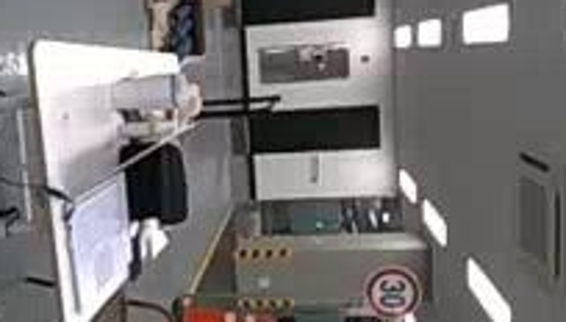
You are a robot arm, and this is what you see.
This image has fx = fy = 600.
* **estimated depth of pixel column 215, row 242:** 7.1 m.
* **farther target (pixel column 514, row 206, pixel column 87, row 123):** Pixel column 514, row 206.
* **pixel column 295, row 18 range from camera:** 9.1 m.
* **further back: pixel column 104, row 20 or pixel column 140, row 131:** Pixel column 104, row 20.
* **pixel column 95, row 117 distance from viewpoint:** 1.4 m.
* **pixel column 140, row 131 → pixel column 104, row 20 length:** 2.2 m.
